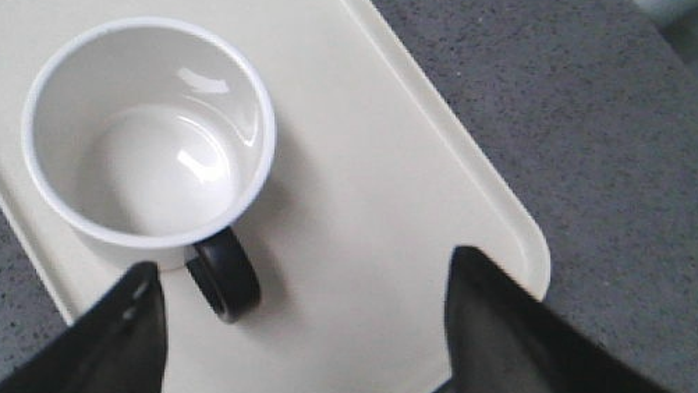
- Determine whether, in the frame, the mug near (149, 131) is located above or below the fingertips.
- Above.
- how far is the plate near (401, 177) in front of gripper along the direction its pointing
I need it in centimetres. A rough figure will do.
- 23 cm.
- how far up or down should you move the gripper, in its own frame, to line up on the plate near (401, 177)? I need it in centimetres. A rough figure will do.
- 8 cm down.
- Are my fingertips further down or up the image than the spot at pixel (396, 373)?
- Up.
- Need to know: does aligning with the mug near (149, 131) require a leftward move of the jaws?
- Yep.
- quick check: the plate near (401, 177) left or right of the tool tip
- Right.
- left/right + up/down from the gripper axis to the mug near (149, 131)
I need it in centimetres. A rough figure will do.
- 8 cm left, 5 cm down.
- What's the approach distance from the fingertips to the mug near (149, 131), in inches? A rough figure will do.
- 9 in.
